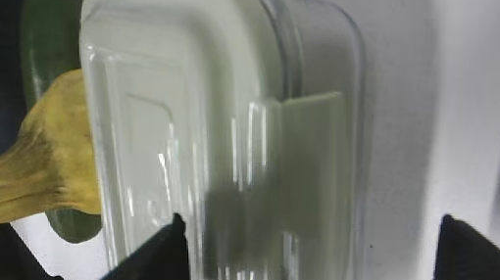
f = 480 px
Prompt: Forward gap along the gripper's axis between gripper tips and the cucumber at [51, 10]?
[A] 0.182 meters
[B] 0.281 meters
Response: [A] 0.182 meters

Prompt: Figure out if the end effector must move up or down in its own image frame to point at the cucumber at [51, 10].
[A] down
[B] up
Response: [B] up

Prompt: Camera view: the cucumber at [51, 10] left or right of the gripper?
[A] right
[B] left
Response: [B] left

